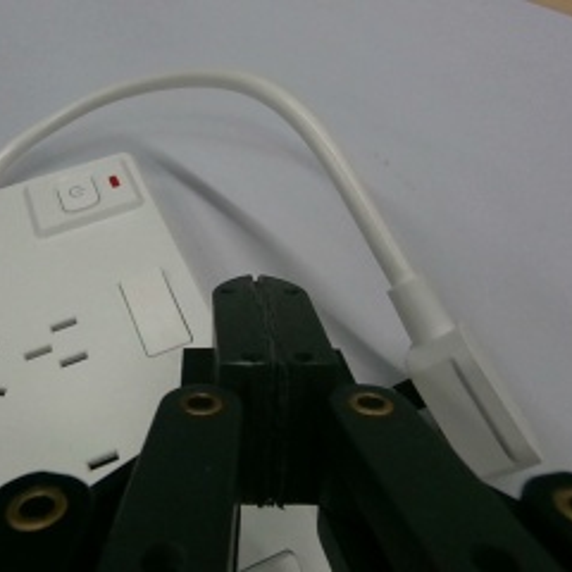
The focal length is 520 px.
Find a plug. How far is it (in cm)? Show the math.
Pixel: (456, 380)
Edges: (396, 287), (512, 470)
Size in pixels = √((512 − 396)² + (470 − 287)²) = 217 px
True size ≈ 5.1 cm
Depth = focal length × true size ÷ size in pixels = 520 × 5.1 ÷ 217 = 12.2 cm
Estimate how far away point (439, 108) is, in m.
0.246
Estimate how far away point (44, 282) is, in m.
0.161
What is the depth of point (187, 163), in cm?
23.1
